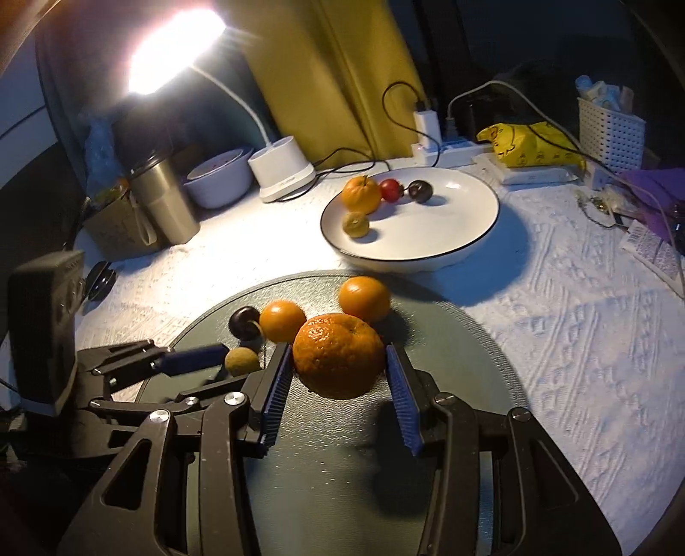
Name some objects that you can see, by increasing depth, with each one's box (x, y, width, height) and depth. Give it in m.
green round placemat: [138, 271, 389, 285]; 0.115 m
yellow plastic packet: [477, 121, 107, 47]; 0.242 m
white plate: [320, 167, 179, 105]; 0.244 m
small yellow-green fruit: [342, 212, 27, 27]; 0.249 m
red cherry tomato: [379, 178, 25, 25]; 0.282 m
white power strip: [412, 138, 81, 30]; 0.325 m
blue plastic bowl: [184, 147, 69, 62]; 0.398 m

